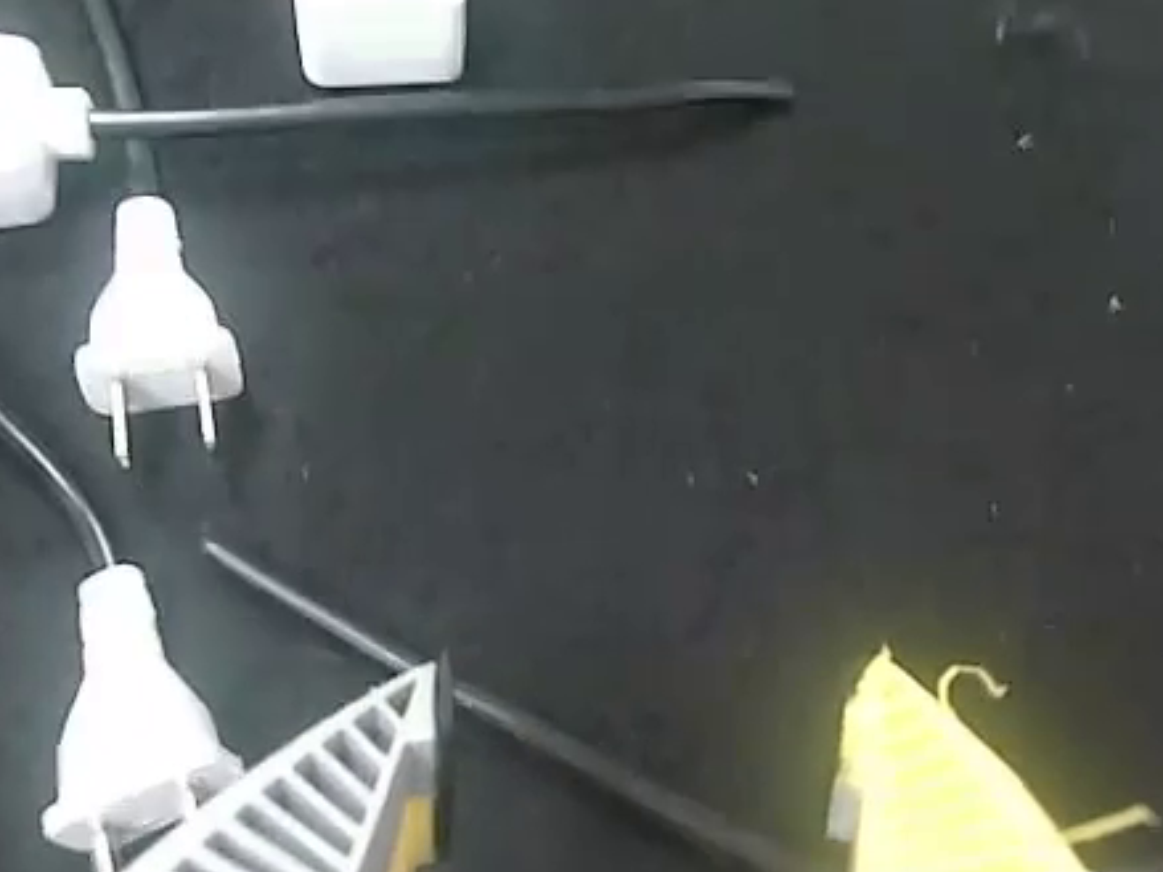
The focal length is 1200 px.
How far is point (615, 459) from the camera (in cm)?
20.1
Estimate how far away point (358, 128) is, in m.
0.23
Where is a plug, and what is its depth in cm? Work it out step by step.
Location: (160, 348)
Endpoints: (76, 368), (212, 304)
Size in the image = √((212 - 76)² + (368 - 304)²) = 150 px
Real size ≈ 2.3 cm
Depth = focal length × real size / size in the image = 1200 × 2.3 / 150 = 18.4 cm
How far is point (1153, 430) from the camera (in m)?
0.21
